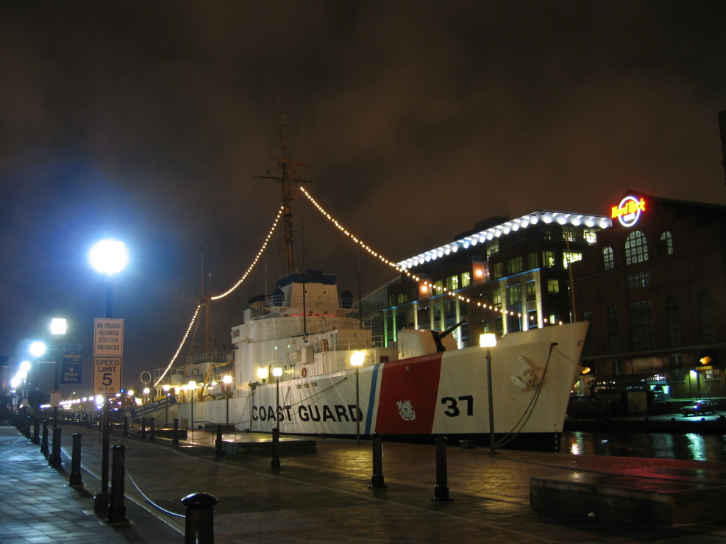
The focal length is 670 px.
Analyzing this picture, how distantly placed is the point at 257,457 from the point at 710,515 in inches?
470

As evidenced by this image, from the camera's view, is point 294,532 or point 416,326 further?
point 416,326

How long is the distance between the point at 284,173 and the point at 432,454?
24.6 m

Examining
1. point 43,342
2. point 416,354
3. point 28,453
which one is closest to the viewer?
point 28,453

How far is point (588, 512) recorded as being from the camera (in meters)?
7.83

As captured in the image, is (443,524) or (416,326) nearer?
(443,524)

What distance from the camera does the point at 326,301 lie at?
3610cm

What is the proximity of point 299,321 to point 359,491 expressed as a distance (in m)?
25.2

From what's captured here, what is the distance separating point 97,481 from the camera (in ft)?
40.7

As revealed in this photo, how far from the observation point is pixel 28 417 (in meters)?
30.2

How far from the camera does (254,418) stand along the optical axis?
112 ft

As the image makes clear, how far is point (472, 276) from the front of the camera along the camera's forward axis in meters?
69.3

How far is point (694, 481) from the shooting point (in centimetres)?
809

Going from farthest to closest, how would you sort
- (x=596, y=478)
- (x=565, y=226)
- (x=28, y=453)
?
(x=565, y=226) > (x=28, y=453) > (x=596, y=478)

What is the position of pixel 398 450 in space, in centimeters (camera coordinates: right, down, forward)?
(98, 495, 1850)

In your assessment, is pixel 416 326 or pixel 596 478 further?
pixel 416 326

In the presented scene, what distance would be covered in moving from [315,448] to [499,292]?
49493mm

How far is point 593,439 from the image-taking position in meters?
26.8

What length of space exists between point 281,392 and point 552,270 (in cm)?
3773

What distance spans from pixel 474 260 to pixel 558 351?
52.4m

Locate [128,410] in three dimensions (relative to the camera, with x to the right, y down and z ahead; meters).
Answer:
(-17.97, 10.62, 51.11)

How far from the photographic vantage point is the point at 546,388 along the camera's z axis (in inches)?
706

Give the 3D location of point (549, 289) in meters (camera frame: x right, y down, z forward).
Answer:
(17.05, 1.59, 61.15)
